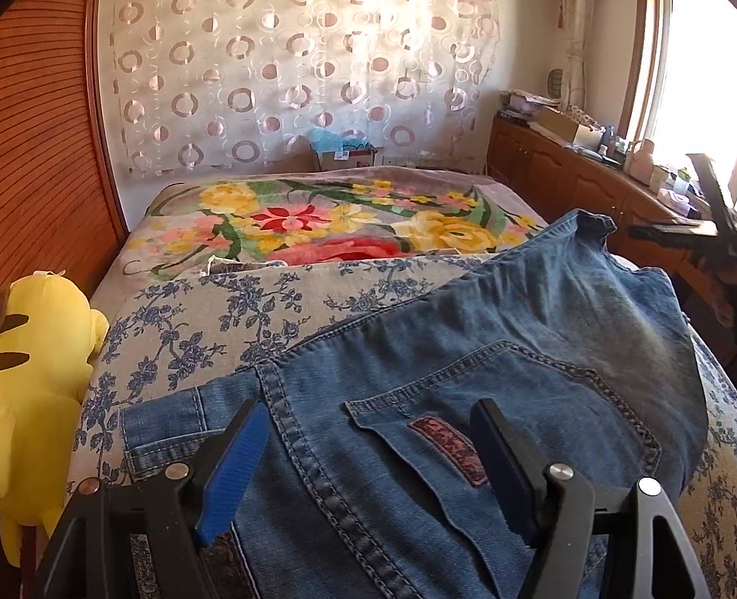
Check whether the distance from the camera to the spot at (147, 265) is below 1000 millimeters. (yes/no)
Yes.
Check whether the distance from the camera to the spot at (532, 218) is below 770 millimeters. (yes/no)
No.
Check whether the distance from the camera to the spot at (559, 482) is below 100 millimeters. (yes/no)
Yes.
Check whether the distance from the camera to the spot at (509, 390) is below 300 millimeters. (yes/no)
Yes.
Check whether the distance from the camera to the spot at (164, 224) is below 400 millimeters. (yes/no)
No.
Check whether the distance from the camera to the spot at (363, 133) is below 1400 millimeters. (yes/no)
No.
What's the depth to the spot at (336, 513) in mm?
115
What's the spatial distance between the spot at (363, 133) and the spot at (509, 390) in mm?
1972
